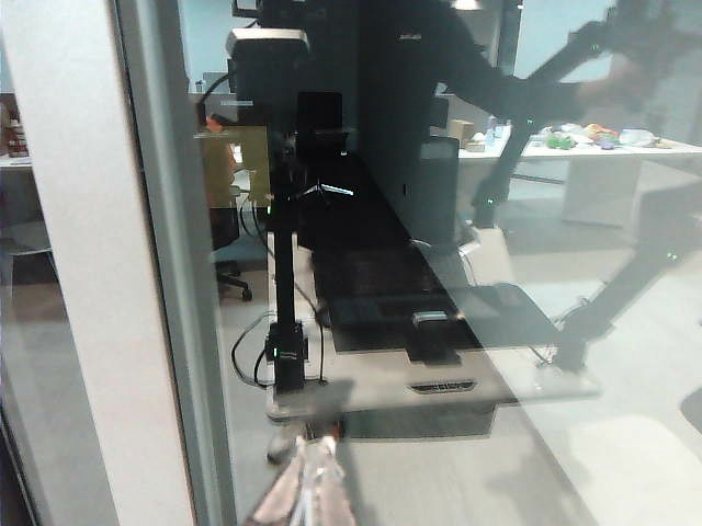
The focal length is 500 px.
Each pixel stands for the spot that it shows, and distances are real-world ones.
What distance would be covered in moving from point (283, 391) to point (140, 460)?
80.8 cm

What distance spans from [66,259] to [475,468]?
2.743 ft

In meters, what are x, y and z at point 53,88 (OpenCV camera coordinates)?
(-0.104, -0.059, 0.168)

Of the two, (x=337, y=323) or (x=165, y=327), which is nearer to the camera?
(x=165, y=327)

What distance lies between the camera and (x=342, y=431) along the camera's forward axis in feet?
3.133

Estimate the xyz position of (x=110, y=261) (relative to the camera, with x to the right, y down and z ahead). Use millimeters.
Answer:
(-97, -1, 194)

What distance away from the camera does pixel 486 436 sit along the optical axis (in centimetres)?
94.7

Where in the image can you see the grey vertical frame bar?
(184, 274)

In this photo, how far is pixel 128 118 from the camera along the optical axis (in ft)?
0.586

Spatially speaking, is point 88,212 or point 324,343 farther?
point 324,343

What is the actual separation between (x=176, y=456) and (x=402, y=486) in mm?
686

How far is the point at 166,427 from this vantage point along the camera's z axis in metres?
0.228

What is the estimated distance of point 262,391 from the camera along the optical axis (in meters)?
1.042

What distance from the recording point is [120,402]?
0.218 meters

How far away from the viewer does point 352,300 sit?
1.288m

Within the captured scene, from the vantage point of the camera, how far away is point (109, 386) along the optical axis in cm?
21.4

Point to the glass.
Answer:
(438,220)

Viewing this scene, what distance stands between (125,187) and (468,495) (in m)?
0.804
